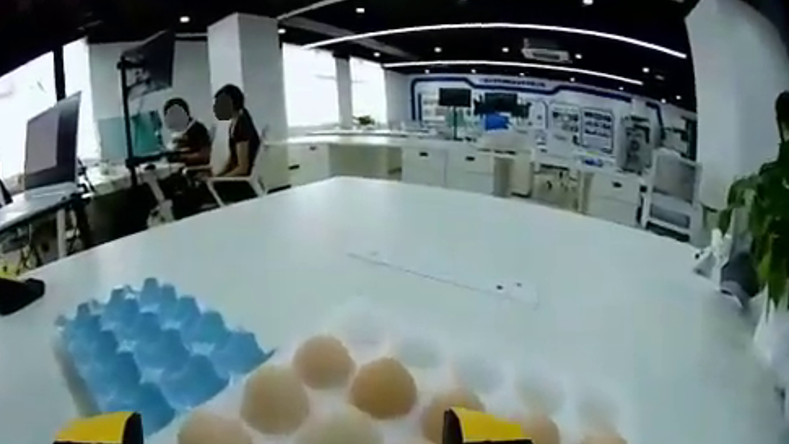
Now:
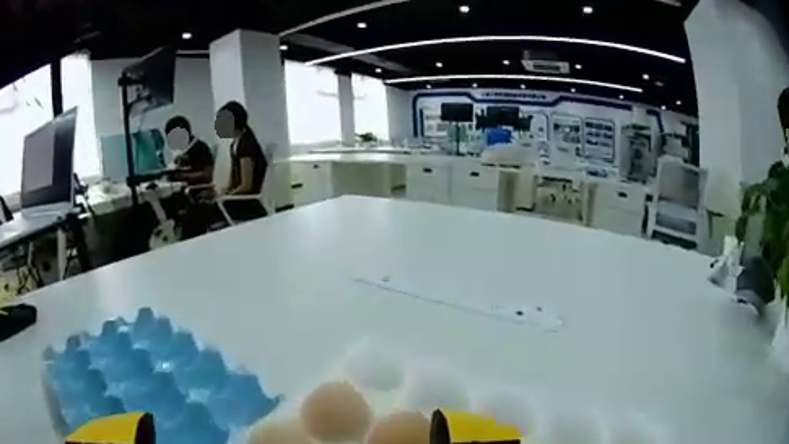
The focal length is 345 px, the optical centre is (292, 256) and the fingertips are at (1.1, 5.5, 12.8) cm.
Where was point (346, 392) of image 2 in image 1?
[333, 346]
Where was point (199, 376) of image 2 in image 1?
[202, 333]
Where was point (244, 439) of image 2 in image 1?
[242, 385]
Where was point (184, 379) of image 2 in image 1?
[189, 336]
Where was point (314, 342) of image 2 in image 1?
[306, 308]
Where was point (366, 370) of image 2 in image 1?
[353, 330]
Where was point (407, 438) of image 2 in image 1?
[385, 386]
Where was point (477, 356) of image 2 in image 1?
[457, 325]
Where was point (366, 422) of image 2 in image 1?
[350, 370]
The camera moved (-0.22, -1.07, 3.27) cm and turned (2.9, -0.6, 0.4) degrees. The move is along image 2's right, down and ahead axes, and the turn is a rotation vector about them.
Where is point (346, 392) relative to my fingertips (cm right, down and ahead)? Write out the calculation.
Same point in image 1: (333, 346)
Lens distortion: too large to triangulate
Depth by eye ~ 20.1 cm
Right of the camera ~ 3.4 cm
Down from the camera ~ 8.5 cm
From the fingertips = (right, down, depth) - fingertips = (3.4, 8.5, 20.1) - (1.1, 5.5, 12.8) = (2.3, 3.0, 7.3) cm
Between the fingers? no
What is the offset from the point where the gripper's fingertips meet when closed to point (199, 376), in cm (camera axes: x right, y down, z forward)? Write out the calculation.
Same point in image 1: (202, 333)
Lens distortion: too large to triangulate
Depth by eye ~ 25.6 cm
Right of the camera ~ -7.4 cm
Down from the camera ~ 9.6 cm
From the fingertips = (right, down, depth) - fingertips = (-7.4, 9.6, 25.6) - (1.1, 5.5, 12.8) = (-8.5, 4.1, 12.8) cm
Between the fingers? no
